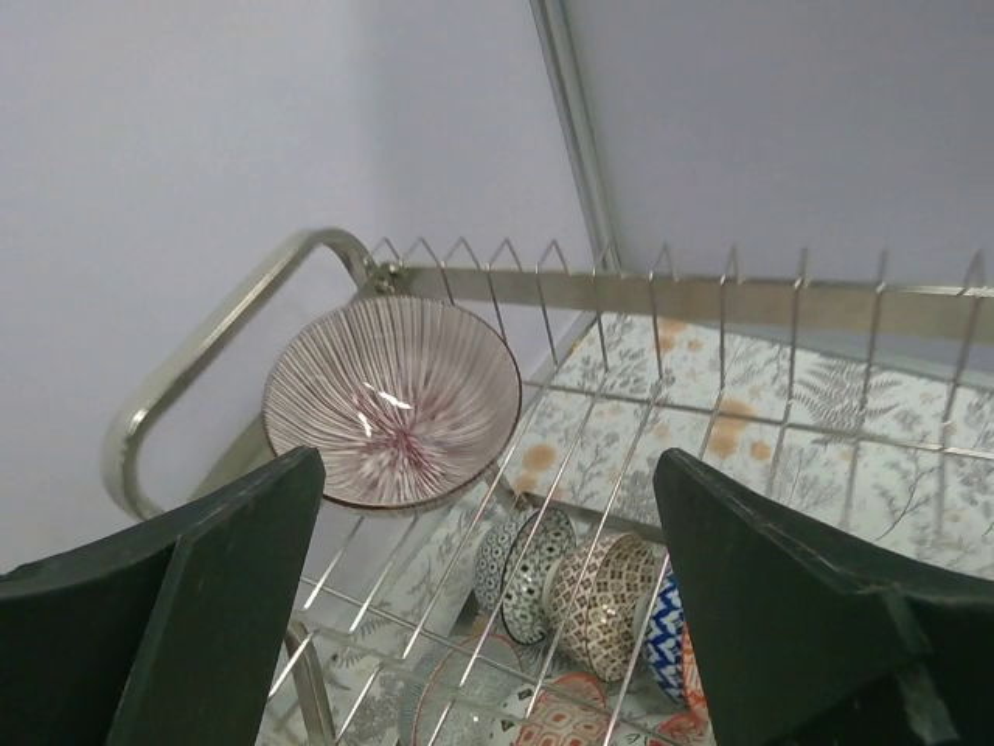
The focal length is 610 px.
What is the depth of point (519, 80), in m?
0.654
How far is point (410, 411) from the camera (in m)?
0.313
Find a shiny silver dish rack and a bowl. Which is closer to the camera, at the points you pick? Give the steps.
Shiny silver dish rack: pixel (795, 310), depth ≈ 27.4 cm
Bowl: pixel (398, 384), depth ≈ 31.5 cm
Compare the depths: 27.4 < 31.5
Closer to the camera: shiny silver dish rack
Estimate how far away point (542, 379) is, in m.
0.799
